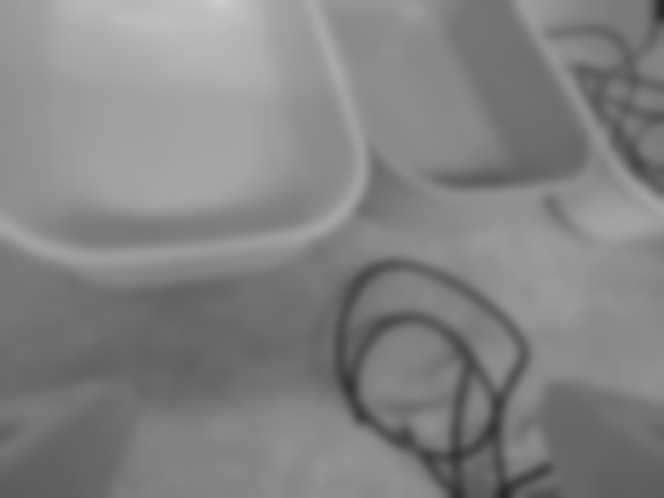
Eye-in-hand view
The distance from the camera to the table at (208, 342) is 20.7 centimetres.
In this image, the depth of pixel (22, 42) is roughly 20.4 centimetres.
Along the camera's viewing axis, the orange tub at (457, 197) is 20.6 centimetres out.
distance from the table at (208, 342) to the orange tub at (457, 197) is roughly 14.6 centimetres
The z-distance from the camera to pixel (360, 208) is 26.7 centimetres.
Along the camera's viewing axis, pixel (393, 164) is 20.4 centimetres out.
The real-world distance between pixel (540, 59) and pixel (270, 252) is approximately 24.3 centimetres.
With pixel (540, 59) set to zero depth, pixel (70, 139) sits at -5.7 centimetres.
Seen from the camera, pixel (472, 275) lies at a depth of 26.9 centimetres.
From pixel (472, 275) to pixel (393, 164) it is 10.8 centimetres.
